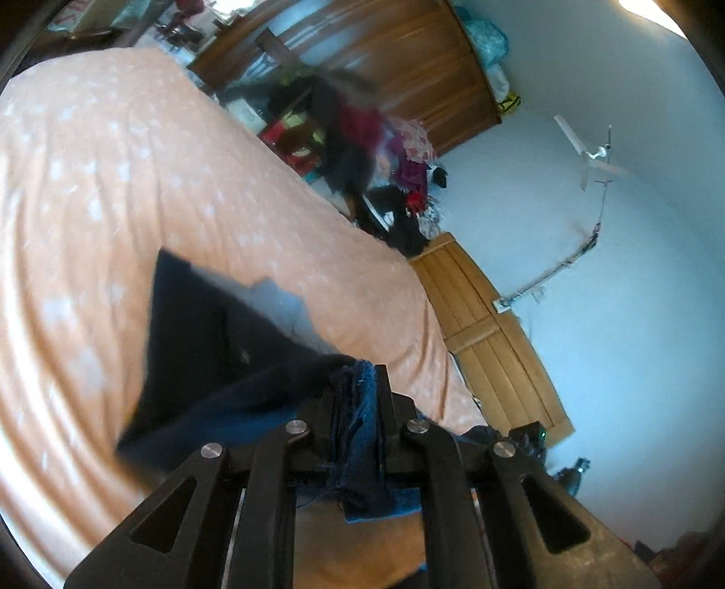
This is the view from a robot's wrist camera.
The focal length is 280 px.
Is it point x=222, y=194 or the brown wardrobe at x=407, y=67 that's closer to the camera?
Answer:
point x=222, y=194
Is it point x=134, y=353 or point x=394, y=470 that's closer to the camera?
Answer:
point x=394, y=470
Is it point x=404, y=89 or point x=296, y=475 that's closer to the camera?
Answer:
point x=296, y=475
Is it point x=454, y=158 or point x=484, y=356 that's closer to the camera?
Answer:
point x=484, y=356
